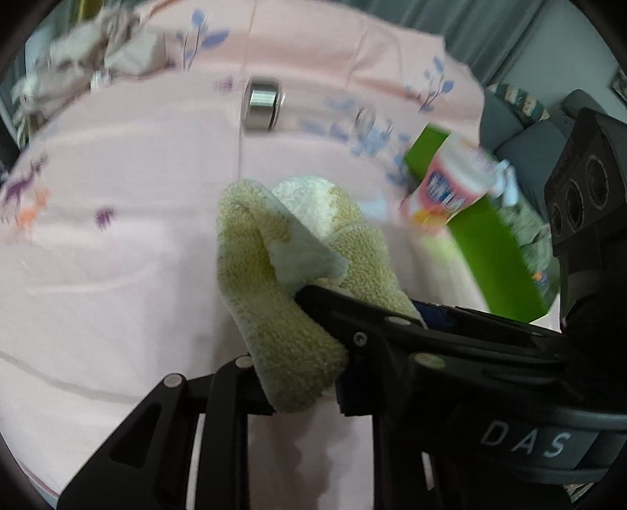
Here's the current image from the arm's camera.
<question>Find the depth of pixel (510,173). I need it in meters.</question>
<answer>0.243 meters</answer>
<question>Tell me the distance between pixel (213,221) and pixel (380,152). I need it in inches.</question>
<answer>9.5 inches</answer>
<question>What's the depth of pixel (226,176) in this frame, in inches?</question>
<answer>8.0 inches</answer>
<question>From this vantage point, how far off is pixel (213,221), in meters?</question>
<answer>0.176 meters</answer>
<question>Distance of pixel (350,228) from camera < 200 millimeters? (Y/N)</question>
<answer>Y</answer>
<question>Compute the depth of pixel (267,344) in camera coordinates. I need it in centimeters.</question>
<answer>7.2 centimeters</answer>
